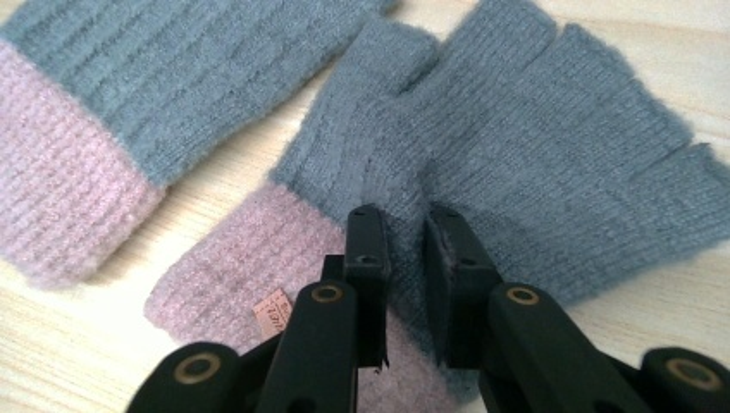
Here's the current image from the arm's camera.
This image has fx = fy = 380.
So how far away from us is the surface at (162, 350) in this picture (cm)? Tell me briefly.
Its depth is about 12.4 cm.
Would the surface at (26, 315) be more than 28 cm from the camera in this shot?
No.
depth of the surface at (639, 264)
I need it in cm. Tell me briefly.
Its depth is about 8.1 cm.
